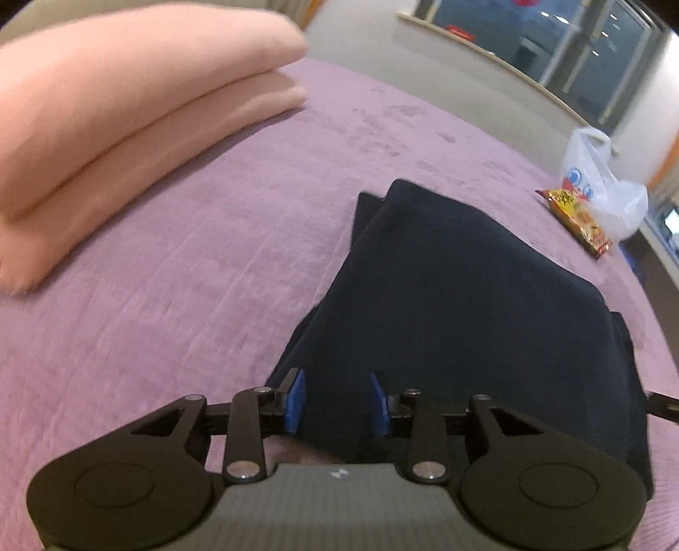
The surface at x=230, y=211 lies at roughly 0.299 meters from the camera.
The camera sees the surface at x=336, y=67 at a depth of 1.002 meters.
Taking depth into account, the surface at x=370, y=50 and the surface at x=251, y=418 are 2.035 meters apart.
